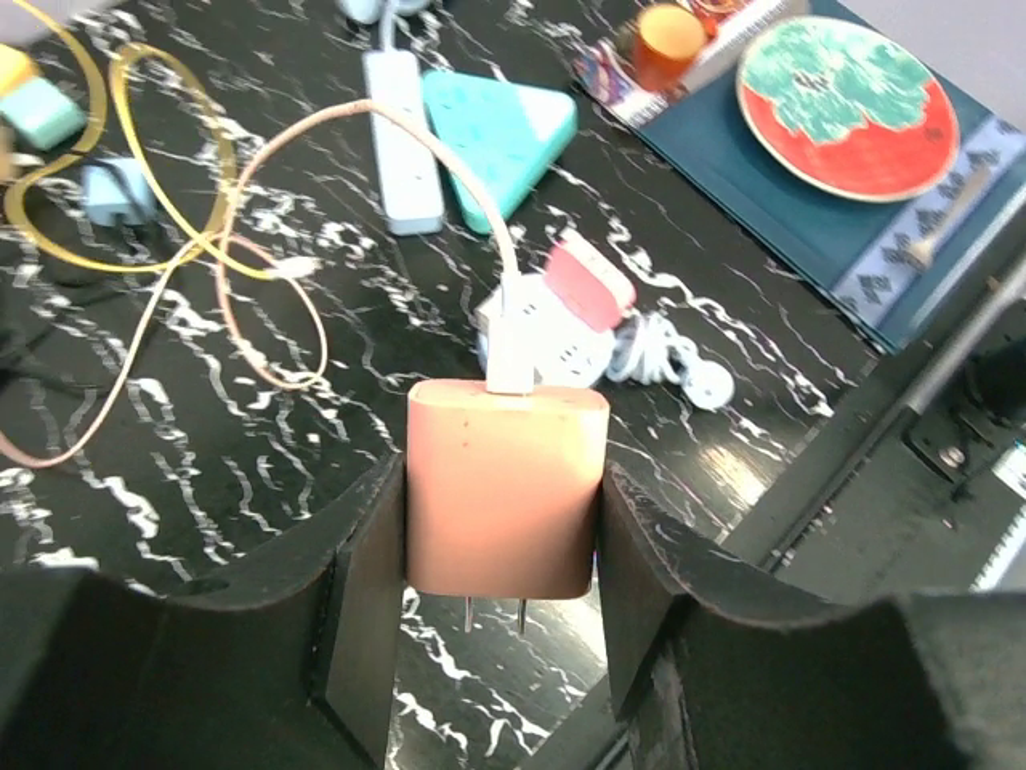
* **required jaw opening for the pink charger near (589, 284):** 6.8 centimeters
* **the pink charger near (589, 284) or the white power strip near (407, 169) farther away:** the white power strip
